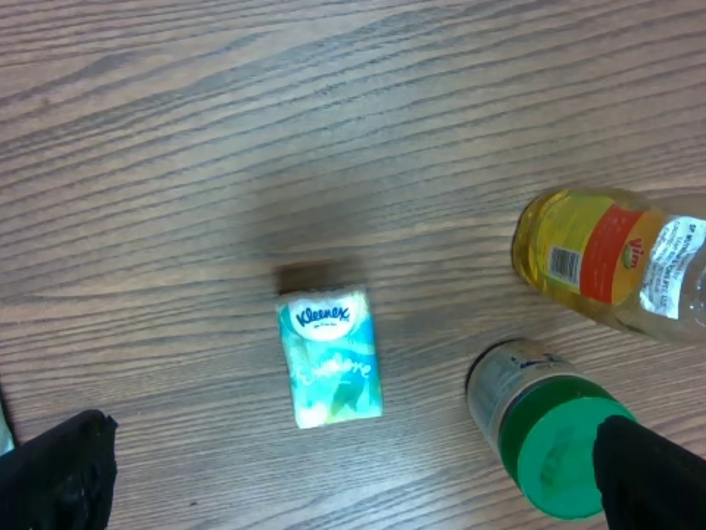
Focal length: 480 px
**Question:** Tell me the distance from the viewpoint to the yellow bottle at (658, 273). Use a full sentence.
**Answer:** The yellow bottle at (658, 273) appears at a camera distance of 16.9 centimetres.

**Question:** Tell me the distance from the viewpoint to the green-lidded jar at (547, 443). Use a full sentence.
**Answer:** The green-lidded jar at (547, 443) appears at a camera distance of 22.2 centimetres.

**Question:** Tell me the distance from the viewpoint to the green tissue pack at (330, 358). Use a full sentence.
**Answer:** The green tissue pack at (330, 358) appears at a camera distance of 26.7 centimetres.

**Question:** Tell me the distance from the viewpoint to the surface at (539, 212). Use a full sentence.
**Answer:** The surface at (539, 212) appears at a camera distance of 27.1 centimetres.

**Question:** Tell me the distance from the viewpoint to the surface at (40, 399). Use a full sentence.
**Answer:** The surface at (40, 399) appears at a camera distance of 28.6 centimetres.

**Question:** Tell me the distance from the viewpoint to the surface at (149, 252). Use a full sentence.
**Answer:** The surface at (149, 252) appears at a camera distance of 27.6 centimetres.

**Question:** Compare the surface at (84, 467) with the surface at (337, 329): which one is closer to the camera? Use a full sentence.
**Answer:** Comparing the surface at (84, 467) and the surface at (337, 329), the smaller distance from the camera belongs to the surface at (84, 467).

